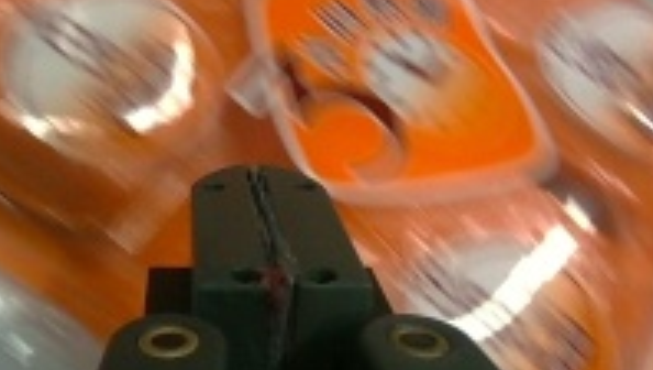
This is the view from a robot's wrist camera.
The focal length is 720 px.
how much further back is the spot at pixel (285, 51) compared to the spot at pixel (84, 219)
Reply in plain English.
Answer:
My estimate is 22 mm.
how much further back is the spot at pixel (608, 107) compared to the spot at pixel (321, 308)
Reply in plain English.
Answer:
My estimate is 60 mm.
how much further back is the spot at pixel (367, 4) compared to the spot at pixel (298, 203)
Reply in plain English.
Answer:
My estimate is 37 mm.
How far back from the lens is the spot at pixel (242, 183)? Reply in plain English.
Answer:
Looks like 96 mm.
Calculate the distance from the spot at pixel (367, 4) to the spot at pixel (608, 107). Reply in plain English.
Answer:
roughly 46 mm
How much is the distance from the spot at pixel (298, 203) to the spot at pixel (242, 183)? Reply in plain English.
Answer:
I'd say 9 mm.
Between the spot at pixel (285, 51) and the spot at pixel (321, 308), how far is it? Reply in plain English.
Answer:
The distance is about 54 mm.
